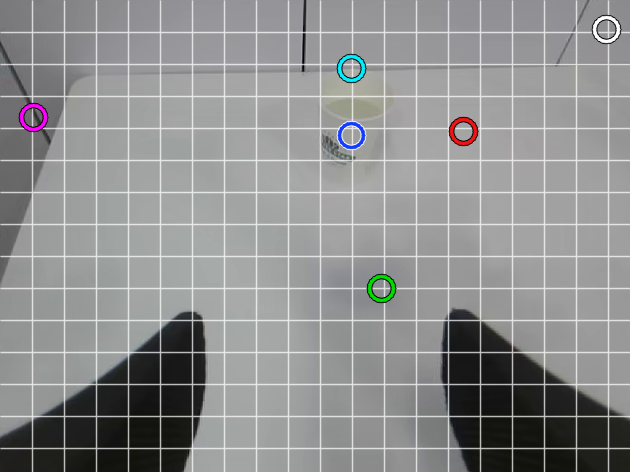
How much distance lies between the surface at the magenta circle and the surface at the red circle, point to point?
Approximately 525 millimeters

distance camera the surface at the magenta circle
Approximately 601 millimeters

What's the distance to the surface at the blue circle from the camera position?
Approximately 452 millimeters

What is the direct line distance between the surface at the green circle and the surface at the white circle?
Approximately 484 millimeters

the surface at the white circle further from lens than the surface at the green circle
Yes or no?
Yes

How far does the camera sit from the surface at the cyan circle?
Approximately 626 millimeters

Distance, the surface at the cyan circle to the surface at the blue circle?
Approximately 210 millimeters

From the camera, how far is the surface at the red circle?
Approximately 574 millimeters

